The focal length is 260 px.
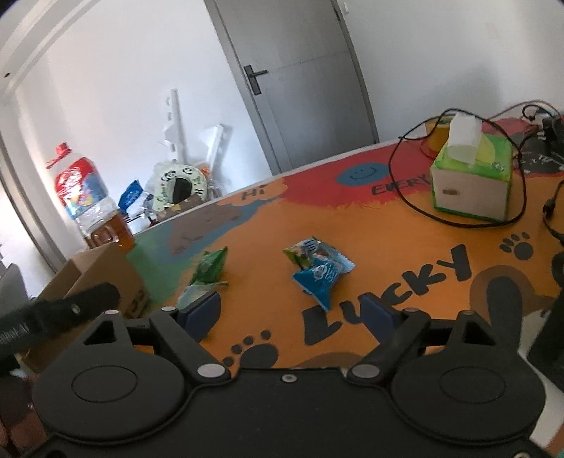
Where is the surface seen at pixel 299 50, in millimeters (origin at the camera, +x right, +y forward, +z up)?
(65, 1501, 1245)

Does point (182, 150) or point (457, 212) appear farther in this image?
point (182, 150)

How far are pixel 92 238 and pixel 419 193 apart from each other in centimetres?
61.5

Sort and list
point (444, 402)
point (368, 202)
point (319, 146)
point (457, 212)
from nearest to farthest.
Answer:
point (444, 402), point (457, 212), point (368, 202), point (319, 146)

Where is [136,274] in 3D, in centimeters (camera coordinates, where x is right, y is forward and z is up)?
(-20.3, 30.3, -5.7)

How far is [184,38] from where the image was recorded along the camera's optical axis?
53.61 inches

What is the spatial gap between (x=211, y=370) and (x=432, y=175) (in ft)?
0.932

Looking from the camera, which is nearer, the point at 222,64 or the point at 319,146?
the point at 222,64

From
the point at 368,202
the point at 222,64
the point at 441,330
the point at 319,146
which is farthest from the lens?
the point at 319,146

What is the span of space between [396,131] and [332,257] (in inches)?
60.25

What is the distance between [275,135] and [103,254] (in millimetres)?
1717

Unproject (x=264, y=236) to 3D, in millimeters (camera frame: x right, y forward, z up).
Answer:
(-35, 365, -7)

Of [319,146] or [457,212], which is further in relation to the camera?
[319,146]

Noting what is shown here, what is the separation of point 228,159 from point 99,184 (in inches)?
58.79

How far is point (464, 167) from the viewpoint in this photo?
22.4 cm

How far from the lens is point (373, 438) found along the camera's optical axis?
0.115ft

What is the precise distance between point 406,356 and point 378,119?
1.947 meters

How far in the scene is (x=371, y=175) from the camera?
1.354ft

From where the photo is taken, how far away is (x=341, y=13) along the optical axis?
1.331 meters

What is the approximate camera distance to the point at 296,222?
366 mm

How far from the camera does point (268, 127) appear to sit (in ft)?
5.844

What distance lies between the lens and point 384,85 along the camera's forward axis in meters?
1.352

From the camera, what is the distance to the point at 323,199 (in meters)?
0.397
